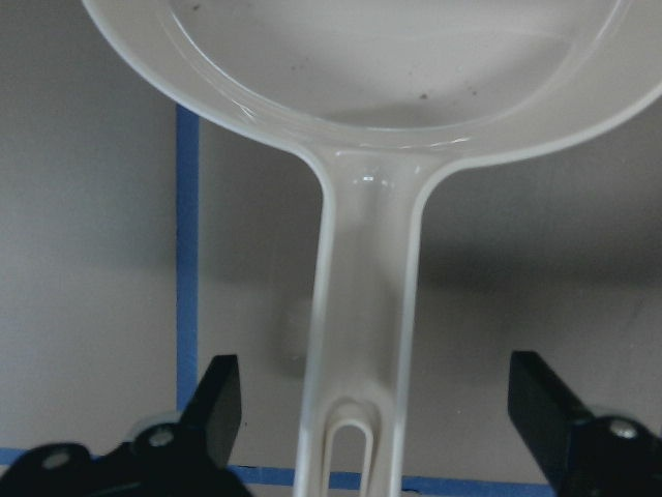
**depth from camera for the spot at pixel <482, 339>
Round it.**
23 cm

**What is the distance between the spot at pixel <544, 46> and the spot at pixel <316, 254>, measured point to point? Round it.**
13 cm

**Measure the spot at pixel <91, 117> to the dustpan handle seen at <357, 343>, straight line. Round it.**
15 cm

